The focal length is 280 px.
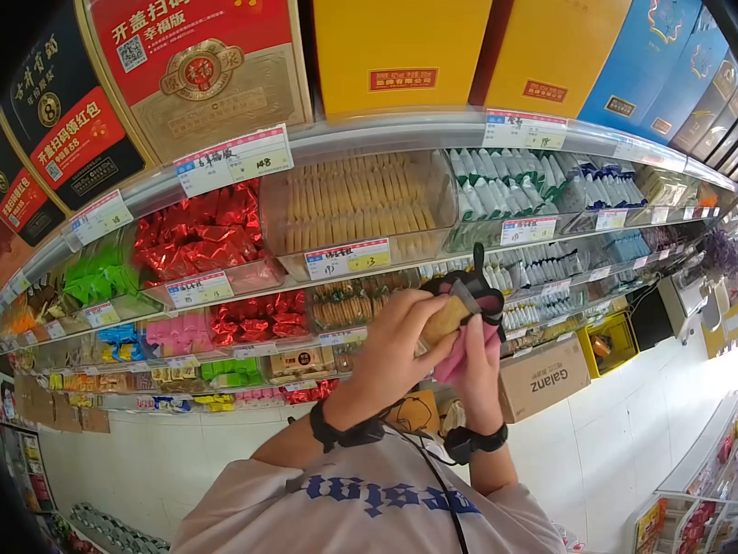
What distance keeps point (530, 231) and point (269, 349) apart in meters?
0.57

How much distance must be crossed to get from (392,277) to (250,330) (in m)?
0.37

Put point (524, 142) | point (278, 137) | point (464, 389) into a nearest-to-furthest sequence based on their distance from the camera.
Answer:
point (278, 137), point (524, 142), point (464, 389)

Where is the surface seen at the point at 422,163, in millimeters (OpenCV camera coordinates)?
(93, -203, 472)

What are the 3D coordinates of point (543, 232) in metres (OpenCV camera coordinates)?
(0.270, -0.071, 0.378)

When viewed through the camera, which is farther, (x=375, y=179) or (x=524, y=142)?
(x=375, y=179)

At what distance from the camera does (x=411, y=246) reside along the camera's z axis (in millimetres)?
417

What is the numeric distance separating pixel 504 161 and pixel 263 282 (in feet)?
1.36

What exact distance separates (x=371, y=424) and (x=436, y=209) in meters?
0.33

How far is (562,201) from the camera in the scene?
0.43 metres

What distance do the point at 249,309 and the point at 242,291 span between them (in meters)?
0.22

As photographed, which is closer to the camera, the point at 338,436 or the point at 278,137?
the point at 278,137

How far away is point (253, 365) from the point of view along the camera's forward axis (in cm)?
82.0

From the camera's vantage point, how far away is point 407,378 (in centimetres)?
27.8

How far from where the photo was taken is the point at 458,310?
0.962ft

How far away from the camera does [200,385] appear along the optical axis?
0.84 meters

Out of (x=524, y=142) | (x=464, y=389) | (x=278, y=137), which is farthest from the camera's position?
(x=464, y=389)

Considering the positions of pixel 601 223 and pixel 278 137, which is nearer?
pixel 278 137

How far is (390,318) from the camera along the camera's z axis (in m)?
0.28

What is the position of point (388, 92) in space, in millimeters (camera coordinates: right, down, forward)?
(12, -142, 185)

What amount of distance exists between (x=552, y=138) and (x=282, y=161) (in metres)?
0.27

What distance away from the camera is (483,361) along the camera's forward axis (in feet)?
0.93

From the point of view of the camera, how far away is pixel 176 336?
0.60m
